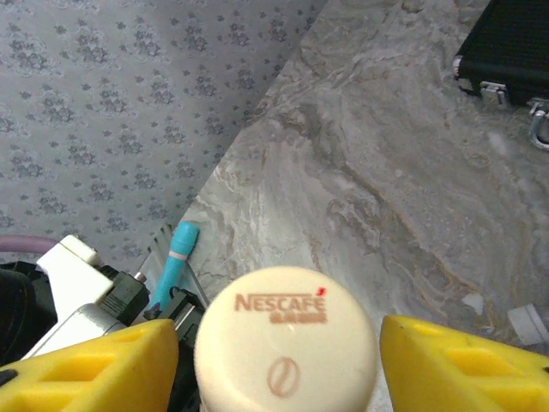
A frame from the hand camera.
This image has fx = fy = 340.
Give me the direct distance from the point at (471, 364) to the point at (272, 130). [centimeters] Somewhere around 59.5 cm.
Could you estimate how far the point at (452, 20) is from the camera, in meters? It's 0.460 m away.
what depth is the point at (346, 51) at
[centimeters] It's roughly 57.3 cm from the lens.
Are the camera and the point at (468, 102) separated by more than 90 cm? No.
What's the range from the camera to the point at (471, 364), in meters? I'd say 0.071 m.
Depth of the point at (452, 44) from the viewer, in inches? Roughly 17.7 in.
